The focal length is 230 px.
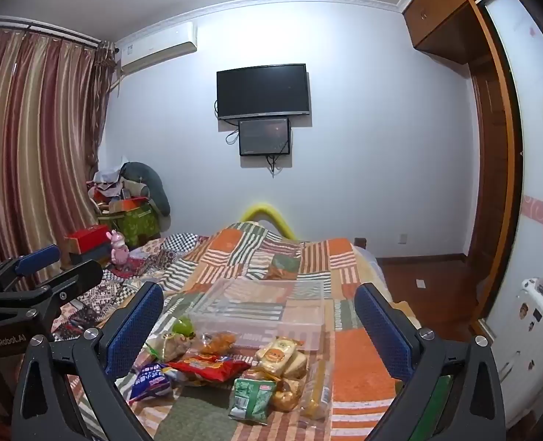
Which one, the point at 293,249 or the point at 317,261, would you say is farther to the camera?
the point at 293,249

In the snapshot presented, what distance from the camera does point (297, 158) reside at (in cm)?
172.6

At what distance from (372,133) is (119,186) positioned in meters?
2.183

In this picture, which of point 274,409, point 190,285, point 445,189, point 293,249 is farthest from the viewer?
point 445,189

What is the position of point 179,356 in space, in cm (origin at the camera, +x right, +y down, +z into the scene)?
(-17.6, 26.5, 35.9)

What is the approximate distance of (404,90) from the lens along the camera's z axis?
1.456 meters

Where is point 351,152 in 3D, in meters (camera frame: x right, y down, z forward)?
(0.634, -0.536, 1.663)

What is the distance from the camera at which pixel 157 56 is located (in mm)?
1520

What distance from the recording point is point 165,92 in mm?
1673

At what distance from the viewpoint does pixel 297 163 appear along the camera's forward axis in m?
1.737

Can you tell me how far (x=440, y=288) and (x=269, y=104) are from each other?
1.978m

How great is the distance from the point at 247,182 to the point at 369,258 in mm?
1215

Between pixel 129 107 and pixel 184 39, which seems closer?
pixel 184 39

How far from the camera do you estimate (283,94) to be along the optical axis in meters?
1.543

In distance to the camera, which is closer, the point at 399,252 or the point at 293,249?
the point at 293,249

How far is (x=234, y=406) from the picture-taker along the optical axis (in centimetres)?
23.0

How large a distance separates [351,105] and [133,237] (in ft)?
6.613

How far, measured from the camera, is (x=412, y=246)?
1.807m

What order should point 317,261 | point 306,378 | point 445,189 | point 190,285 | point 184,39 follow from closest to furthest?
1. point 306,378
2. point 190,285
3. point 317,261
4. point 184,39
5. point 445,189

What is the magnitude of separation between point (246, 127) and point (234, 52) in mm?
731

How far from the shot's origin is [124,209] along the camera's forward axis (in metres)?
1.501

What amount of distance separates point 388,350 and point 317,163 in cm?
174.7

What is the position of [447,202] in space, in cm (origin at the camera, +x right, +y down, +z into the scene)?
(165.1, -17.0, 164.9)
